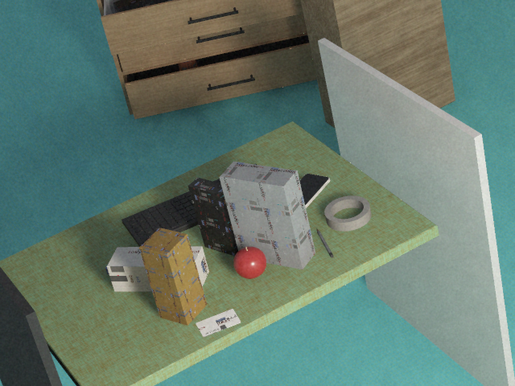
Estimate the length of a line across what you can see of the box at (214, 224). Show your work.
Actual size ≈ 17.9 cm
Edges: (202, 179), (222, 252)
Apparent size = √((222 - 202)² + (252 - 179)²) = 76 px
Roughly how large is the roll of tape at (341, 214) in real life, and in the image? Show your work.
Actual size ≈ 9.9 cm
Edges: (326, 217), (369, 209)
Apparent size = √((369 - 326)² + (217 - 209)²) = 44 px
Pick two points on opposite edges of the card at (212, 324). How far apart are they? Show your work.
Actual size ≈ 8.4 cm
Edges: (200, 330), (236, 315)
Apparent size = √((236 - 200)² + (330 - 315)²) = 39 px
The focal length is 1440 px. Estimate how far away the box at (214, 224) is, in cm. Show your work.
Depth = focal length × actual size / apparent size = 1440 × 17.9 / 76 = 339.2 cm
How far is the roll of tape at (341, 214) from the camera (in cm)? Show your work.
Depth = focal length × actual size / apparent size = 1440 × 9.9 / 44 = 324.0 cm
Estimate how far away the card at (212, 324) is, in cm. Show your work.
Depth = focal length × actual size / apparent size = 1440 × 8.4 / 39 = 310.2 cm
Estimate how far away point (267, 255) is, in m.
3.166
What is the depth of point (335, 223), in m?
3.223
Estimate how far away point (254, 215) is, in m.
3.111
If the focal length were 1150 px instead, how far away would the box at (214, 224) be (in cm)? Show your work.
Depth = focal length × actual size / apparent size = 1150 × 17.9 / 76 = 270.9 cm
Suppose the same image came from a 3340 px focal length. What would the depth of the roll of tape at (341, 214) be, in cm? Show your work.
Depth = focal length × actual size / apparent size = 3340 × 9.9 / 44 = 751.5 cm
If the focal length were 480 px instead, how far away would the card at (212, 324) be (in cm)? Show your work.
Depth = focal length × actual size / apparent size = 480 × 8.4 / 39 = 103.4 cm
